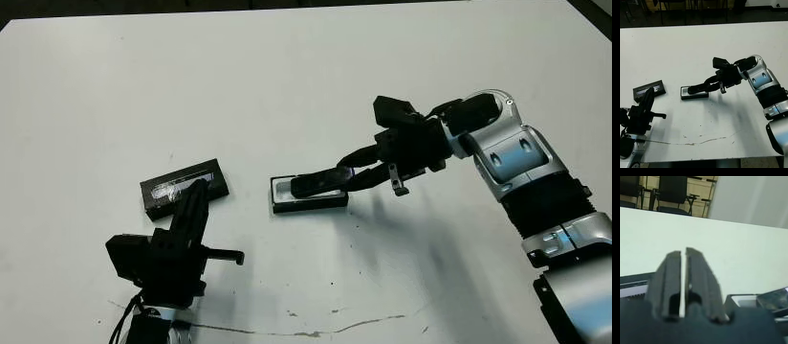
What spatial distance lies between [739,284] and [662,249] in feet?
0.522

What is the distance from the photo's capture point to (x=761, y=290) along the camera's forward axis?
29.6 centimetres

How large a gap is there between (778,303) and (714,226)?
427mm

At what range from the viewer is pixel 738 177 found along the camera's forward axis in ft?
8.872

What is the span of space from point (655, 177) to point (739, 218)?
1388 millimetres

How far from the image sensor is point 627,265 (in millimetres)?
264

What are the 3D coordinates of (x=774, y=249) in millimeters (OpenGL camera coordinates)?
(187, 26, -513)

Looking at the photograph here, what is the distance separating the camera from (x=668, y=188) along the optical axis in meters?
2.289

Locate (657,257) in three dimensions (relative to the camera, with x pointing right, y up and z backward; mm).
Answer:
(-81, 4, -312)

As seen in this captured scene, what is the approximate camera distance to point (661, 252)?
1.091 ft

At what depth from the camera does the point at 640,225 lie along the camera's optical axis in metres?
0.449

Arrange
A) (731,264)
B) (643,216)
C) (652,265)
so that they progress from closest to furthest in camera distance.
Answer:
(652,265), (731,264), (643,216)

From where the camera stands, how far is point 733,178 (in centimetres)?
269.8

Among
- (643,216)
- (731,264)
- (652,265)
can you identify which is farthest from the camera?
(643,216)

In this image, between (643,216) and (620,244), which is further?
(643,216)

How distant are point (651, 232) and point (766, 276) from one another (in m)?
0.272

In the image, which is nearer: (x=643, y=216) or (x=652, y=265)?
(x=652, y=265)

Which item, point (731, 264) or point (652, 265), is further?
point (731, 264)

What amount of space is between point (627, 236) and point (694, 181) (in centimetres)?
257.6

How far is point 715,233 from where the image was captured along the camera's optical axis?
537 millimetres

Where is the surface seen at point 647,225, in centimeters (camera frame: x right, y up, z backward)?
(-14.6, 9.0, -46.2)

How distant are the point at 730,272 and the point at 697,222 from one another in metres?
0.319

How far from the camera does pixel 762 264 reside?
0.399 m
